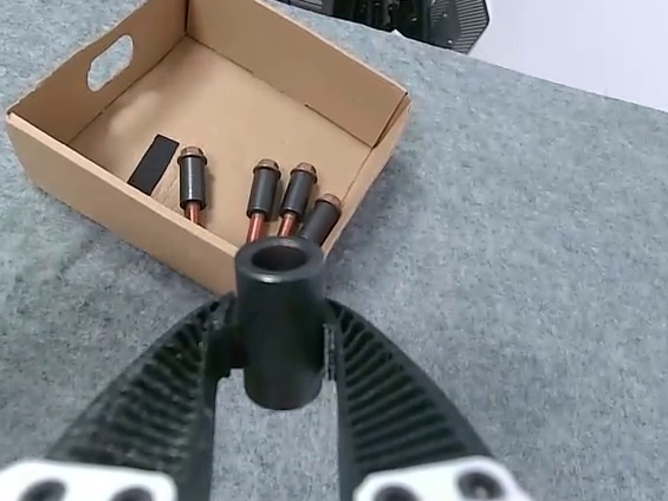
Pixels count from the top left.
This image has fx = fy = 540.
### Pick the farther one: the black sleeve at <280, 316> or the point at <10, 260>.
the point at <10, 260>

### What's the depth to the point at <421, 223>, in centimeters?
roughly 42.0 cm

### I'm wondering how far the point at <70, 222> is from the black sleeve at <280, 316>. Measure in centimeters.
roughly 27.5 cm

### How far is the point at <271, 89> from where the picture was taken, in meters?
roughly 0.425 m

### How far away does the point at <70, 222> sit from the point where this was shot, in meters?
roughly 0.341 m

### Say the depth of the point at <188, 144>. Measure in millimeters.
roughly 386 mm

